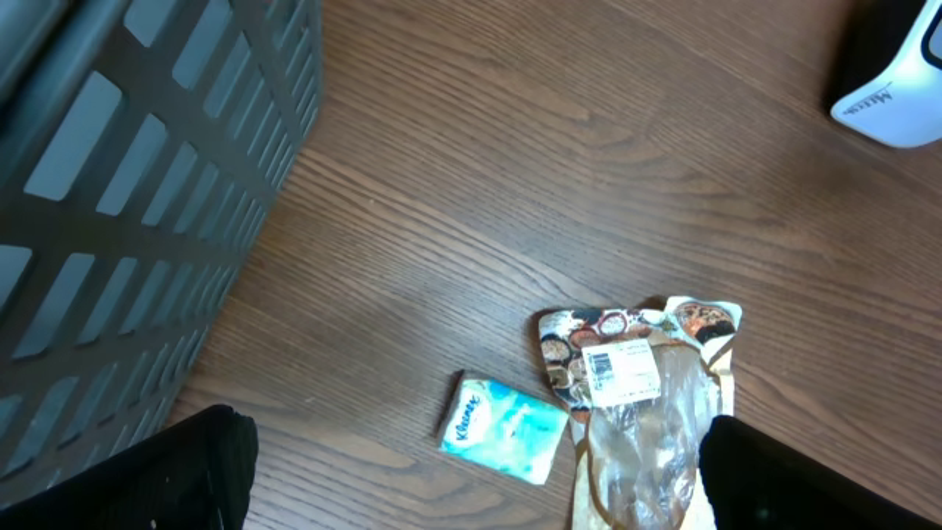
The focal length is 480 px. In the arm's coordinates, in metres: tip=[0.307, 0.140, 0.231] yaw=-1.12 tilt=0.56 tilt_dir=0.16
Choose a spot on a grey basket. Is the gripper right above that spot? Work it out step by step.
Grey basket: pixel (133, 175)
Spot straight below the gripper: (408, 342)
Error right in the picture ≈ -0.086 m
Error up in the picture ≈ 0.059 m
Picture right, in the arm's axes = (cos(yaw), sin(yaw)) = (cos(-1.12), sin(-1.12)) = (0.436, -0.900)
Picture up, in the arm's axes = (-sin(yaw), cos(yaw)) = (0.900, 0.436)
Move = error right × picture right + error up × picture up = -0.086 × (0.436, -0.900) + 0.059 × (0.900, 0.436) = (0.016, 0.103) m
Goal = tip + move = (0.307, 0.140) + (0.016, 0.103) = (0.323, 0.243) m
Distance to move = √(0.016² + 0.103²) = 0.104 m
Lined up (within 0.02 m)? 0.104 ≥ 0.02, so no
